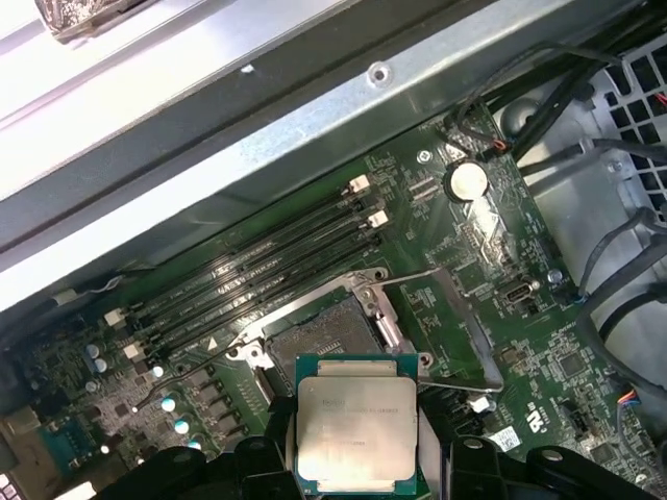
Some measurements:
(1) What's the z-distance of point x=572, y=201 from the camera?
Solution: 0.247 meters.
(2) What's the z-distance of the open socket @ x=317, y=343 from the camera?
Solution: 0.235 meters.
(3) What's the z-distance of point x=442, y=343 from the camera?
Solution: 0.238 meters.
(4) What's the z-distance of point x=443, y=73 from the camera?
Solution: 0.085 meters.
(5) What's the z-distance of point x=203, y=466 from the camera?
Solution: 0.103 meters.
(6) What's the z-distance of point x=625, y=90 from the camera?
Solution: 0.217 meters.
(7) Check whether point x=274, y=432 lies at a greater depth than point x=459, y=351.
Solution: No.
